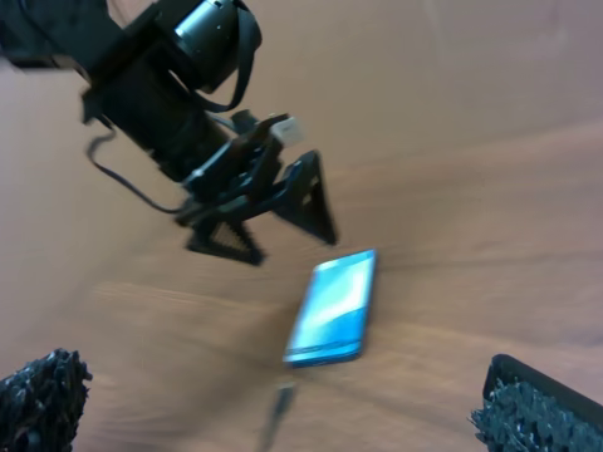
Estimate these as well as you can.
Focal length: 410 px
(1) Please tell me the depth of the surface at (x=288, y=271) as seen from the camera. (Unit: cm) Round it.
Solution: roughly 55 centimeters
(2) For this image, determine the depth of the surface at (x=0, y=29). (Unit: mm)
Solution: roughly 231 millimeters
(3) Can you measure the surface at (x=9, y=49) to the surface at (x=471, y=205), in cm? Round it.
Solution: roughly 45 centimeters
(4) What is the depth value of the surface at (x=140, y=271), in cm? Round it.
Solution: roughly 85 centimeters
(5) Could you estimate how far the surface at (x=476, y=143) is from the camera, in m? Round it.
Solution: roughly 0.62 meters
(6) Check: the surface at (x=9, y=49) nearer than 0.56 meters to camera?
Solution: yes
